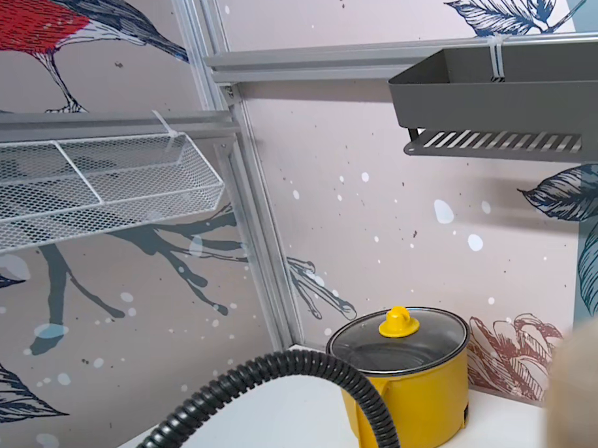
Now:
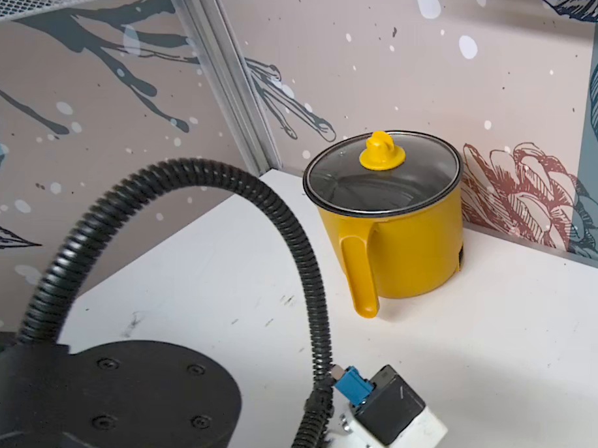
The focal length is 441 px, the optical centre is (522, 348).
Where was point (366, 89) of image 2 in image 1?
[387, 276]
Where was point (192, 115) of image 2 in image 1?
[233, 301]
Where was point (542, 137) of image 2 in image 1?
[538, 309]
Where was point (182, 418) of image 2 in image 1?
moved
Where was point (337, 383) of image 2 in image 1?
moved
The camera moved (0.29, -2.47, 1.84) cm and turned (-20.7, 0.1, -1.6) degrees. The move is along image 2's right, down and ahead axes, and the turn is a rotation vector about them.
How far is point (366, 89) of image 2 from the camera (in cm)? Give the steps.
Same point in image 1: (387, 276)
Lens distortion: small, but non-square pixels can throw off triangulation
Depth ≈ 60.7 cm
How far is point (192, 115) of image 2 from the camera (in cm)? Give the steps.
Same point in image 1: (233, 301)
Lens distortion: small, but non-square pixels can throw off triangulation
Depth ≈ 65.2 cm
